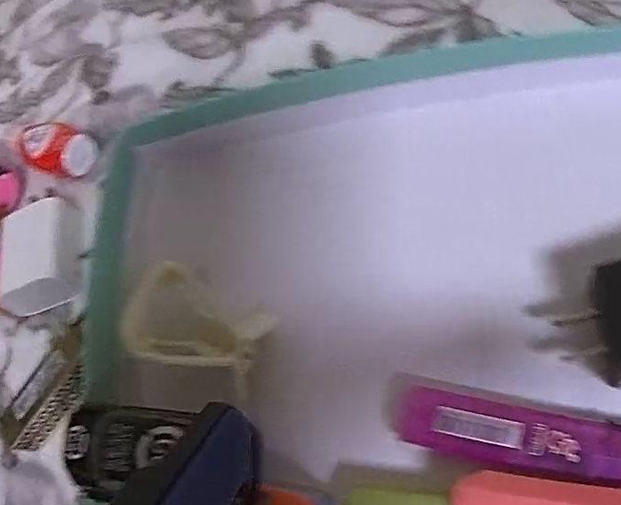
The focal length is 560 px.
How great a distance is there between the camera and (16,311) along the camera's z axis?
0.824ft

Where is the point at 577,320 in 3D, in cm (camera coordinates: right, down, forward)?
(9.0, 2.4, 17.4)

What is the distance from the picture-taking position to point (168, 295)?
0.663 feet

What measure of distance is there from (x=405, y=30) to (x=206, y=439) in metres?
0.210

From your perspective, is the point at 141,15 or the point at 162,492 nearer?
the point at 162,492

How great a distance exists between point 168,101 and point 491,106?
0.162 m

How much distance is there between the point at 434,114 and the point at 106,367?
6.51 inches

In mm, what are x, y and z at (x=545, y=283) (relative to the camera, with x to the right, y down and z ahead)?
(81, 11, 182)

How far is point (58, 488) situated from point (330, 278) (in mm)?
159

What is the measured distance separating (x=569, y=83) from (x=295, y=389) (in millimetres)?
163

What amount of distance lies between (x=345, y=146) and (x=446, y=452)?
0.127 m

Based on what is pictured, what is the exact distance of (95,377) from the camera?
0.656ft

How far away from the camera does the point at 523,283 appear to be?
185mm

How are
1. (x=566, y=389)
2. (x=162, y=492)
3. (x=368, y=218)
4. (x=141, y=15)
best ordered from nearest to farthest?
(x=162, y=492)
(x=566, y=389)
(x=368, y=218)
(x=141, y=15)

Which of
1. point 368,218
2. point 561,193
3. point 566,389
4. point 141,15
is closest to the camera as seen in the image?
point 566,389

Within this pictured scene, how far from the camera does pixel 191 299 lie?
204 mm

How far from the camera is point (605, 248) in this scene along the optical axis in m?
0.179

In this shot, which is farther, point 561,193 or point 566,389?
point 561,193

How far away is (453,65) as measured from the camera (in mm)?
204

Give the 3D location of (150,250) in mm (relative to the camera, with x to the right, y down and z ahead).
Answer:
(-73, -1, 245)

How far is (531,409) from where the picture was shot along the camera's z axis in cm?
16.3

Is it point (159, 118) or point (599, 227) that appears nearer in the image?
point (599, 227)

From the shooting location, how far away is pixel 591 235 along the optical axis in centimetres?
18.2
